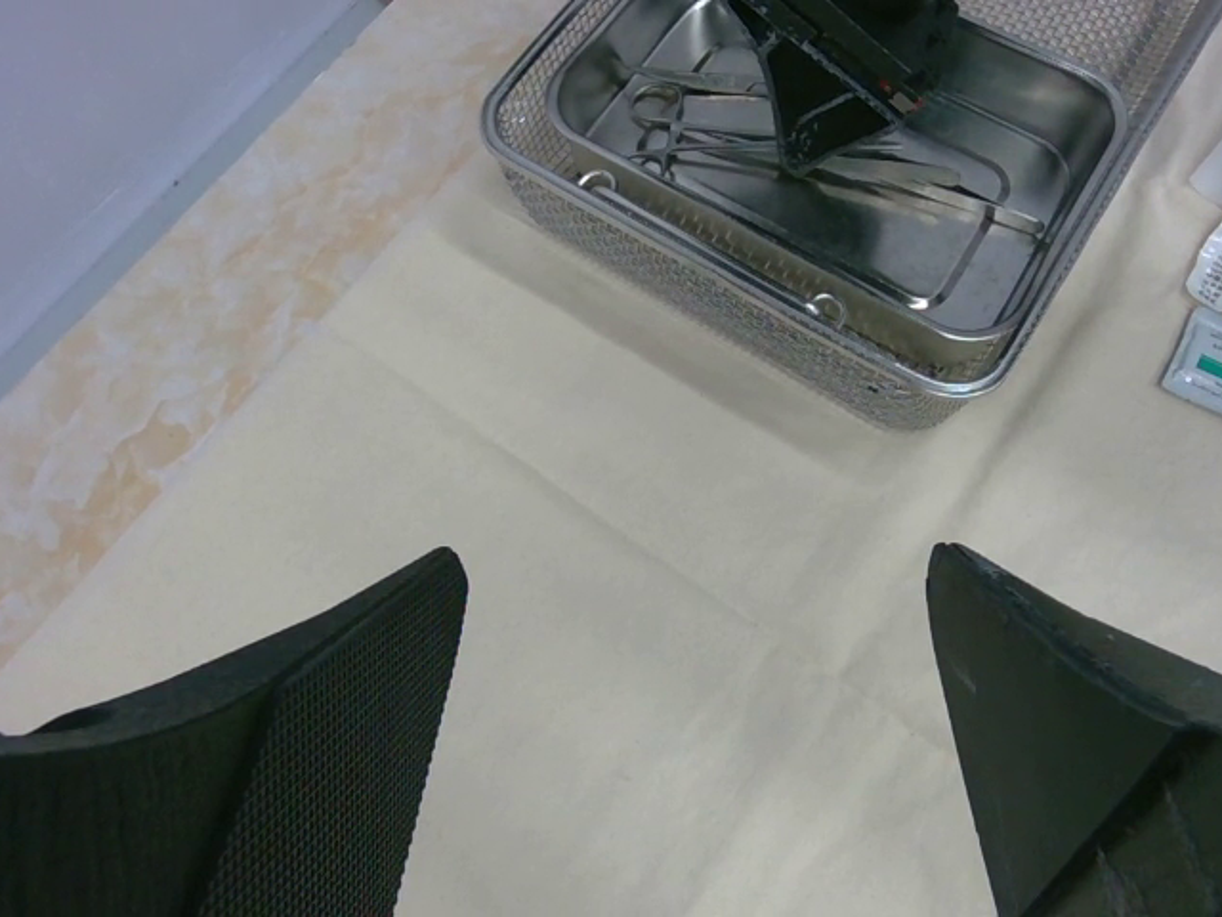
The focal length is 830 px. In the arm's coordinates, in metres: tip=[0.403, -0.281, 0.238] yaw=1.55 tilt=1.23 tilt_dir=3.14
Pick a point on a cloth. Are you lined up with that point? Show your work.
Cloth: at (695, 759)
Where the gripper would land if it went straight down: (721, 681)
Gap right in the picture ~ -0.011 m
Gap up in the picture ~ -0.031 m
Picture right, in the arm's axes = (cos(yaw), sin(yaw)) = (cos(1.55), sin(1.55)) = (0.021, 1.000)
Picture up, in the arm's axes = (-sin(yaw), cos(yaw)) = (-1.000, 0.021)
Move = gap right * picture right + gap up * picture up = -0.011 * (0.021, 1.000) + (-0.031) * (-1.000, 0.021) = (0.031, -0.012) m
Target = tip + move = (0.403, -0.281) + (0.031, -0.012) = (0.434, -0.293) m
Length of the move = sqrt(0.031**2 + (-0.012)**2) = 0.033 m
Lined up (within 0.02 m)? 0.033 >= 0.02, so no
